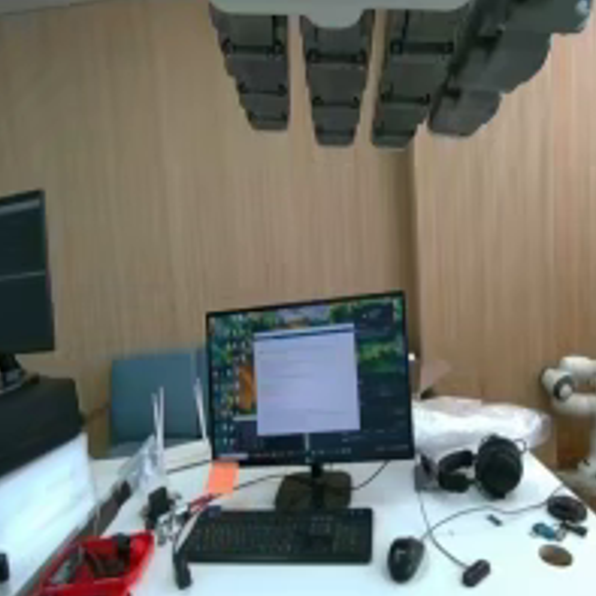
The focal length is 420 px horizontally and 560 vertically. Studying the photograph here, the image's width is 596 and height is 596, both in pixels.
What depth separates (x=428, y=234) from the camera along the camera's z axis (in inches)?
102.25

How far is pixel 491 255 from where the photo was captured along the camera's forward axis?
258.8cm

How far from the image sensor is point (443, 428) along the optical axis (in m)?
1.090

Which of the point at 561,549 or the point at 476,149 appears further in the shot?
the point at 476,149

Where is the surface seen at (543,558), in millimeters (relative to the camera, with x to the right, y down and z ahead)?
(490, 392, 793)

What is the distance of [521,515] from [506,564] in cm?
16.3

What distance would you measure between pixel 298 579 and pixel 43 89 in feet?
10.319

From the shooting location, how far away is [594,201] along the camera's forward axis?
263.1cm

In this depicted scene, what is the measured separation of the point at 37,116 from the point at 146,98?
0.774m

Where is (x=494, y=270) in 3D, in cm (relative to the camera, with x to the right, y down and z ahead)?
(125.5, -13.1, 259.1)

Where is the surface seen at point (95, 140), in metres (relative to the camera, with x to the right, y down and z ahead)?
(-1.408, -0.825, 2.950)

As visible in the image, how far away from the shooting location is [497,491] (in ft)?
3.231

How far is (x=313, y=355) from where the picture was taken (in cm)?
110.4

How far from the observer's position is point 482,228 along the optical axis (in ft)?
8.471

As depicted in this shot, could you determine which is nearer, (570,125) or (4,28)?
(570,125)

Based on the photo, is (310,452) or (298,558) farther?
(310,452)

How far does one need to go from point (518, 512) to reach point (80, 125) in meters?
3.135

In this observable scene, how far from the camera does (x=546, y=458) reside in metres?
2.647

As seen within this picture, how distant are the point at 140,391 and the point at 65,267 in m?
0.967

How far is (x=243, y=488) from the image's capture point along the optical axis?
3.921 ft

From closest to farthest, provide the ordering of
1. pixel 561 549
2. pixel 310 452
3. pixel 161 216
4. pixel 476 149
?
pixel 561 549
pixel 310 452
pixel 476 149
pixel 161 216

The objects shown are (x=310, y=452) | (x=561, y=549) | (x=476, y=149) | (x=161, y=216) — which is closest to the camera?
(x=561, y=549)

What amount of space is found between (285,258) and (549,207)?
1.738m
